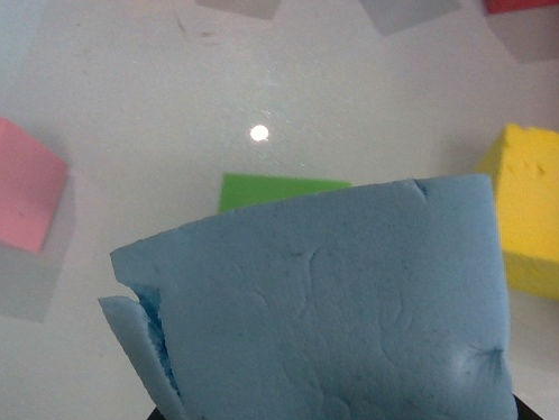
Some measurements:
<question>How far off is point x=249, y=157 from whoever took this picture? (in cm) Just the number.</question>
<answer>29.0</answer>
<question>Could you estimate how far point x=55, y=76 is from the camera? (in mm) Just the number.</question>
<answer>330</answer>
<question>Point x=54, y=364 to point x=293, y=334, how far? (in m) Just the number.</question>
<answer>0.250</answer>
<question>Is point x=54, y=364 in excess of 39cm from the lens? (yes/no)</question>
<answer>no</answer>
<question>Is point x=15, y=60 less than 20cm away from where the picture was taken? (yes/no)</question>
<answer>no</answer>
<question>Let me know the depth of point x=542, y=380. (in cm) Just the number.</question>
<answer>22.9</answer>
